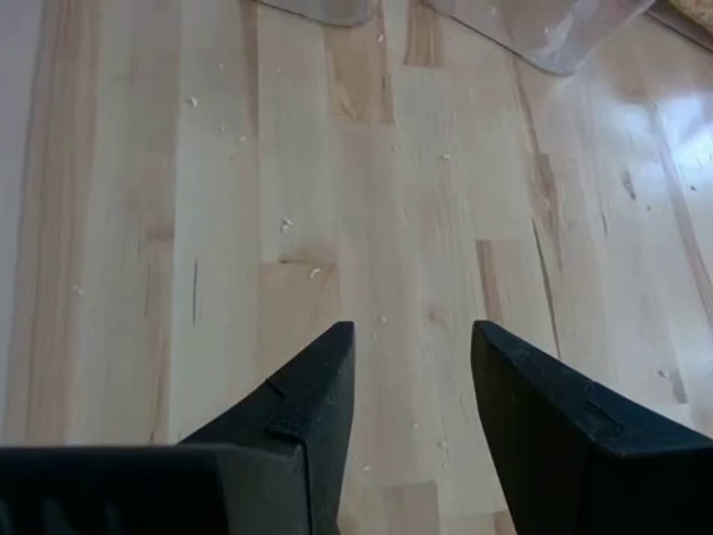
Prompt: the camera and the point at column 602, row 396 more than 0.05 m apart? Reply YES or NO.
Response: YES

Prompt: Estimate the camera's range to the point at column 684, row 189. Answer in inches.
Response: 13.8 in

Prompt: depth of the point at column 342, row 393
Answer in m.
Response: 0.079 m

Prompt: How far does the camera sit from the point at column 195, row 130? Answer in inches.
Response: 11.4 in

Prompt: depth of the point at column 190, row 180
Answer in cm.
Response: 27.9 cm

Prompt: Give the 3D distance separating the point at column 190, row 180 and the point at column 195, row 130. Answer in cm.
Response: 3.3 cm

